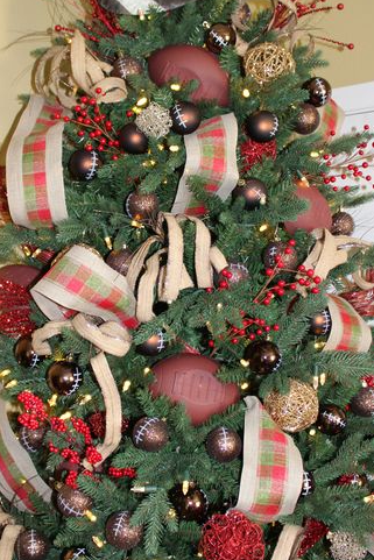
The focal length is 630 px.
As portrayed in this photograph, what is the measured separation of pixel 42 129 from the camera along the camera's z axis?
3.76ft

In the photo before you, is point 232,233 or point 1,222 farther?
point 1,222

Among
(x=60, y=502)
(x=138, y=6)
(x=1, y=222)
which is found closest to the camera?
(x=60, y=502)

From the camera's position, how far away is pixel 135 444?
93cm

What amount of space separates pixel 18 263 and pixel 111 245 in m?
0.25

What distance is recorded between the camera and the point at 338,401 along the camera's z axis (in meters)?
1.10

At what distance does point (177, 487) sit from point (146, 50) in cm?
75

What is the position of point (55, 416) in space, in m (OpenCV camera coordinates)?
(-0.21, 0.22, 1.03)

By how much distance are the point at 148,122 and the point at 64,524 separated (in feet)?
2.21

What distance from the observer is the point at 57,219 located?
42.3 inches

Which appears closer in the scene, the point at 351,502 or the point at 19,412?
the point at 351,502

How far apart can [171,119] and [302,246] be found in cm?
31

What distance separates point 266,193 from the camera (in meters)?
1.09

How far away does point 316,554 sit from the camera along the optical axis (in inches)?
42.0

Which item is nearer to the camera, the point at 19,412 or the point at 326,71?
the point at 19,412

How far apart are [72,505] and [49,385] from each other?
7.5 inches

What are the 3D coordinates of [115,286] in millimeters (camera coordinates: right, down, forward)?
(-111, 11, 987)

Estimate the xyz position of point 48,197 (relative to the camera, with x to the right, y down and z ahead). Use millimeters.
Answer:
(-233, -139, 1059)

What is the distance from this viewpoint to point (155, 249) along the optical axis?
1.07 m

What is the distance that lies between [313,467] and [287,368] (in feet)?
0.59

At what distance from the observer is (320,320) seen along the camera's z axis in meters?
1.06

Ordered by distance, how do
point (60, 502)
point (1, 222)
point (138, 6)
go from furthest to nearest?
point (1, 222) → point (138, 6) → point (60, 502)

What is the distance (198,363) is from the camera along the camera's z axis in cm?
98
